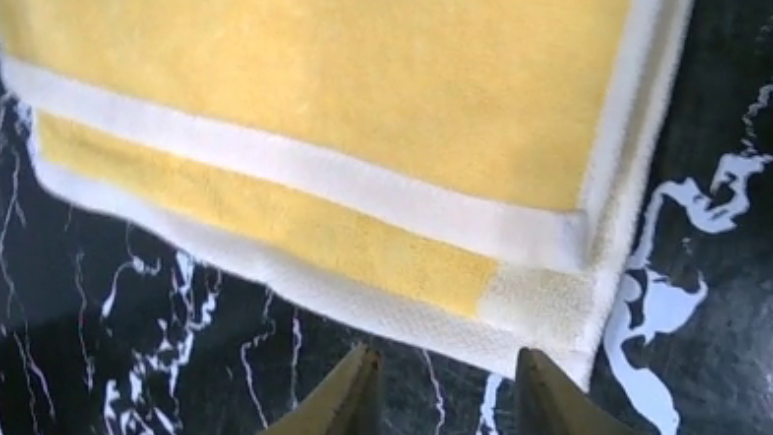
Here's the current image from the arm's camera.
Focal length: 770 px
fingertip-to-towel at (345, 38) lateral offset: Left by 2.9 centimeters.
forward TCP travel left to the towel: 10.6 centimeters.
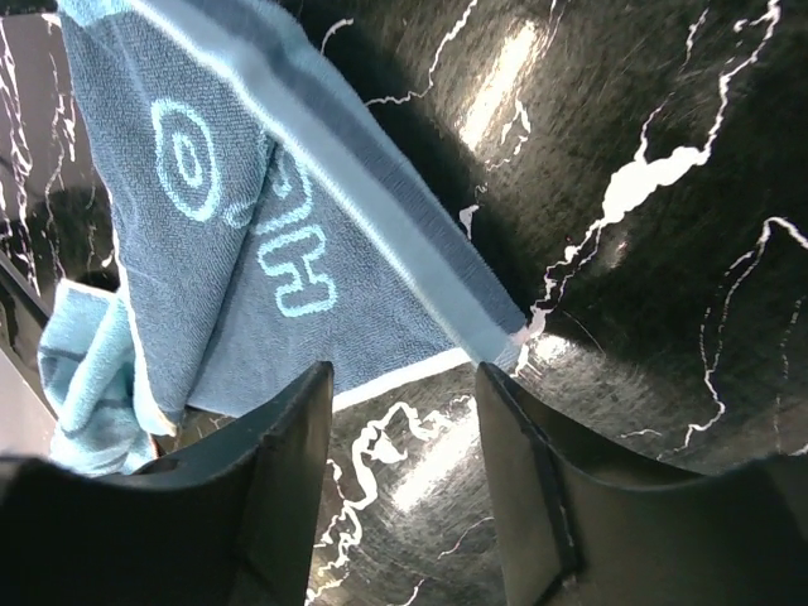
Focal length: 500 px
fingertip-to-towel at (284, 243) lateral offset: Left by 5.1 centimeters.
forward TCP travel left to the towel at (284, 243): 7.5 centimeters.
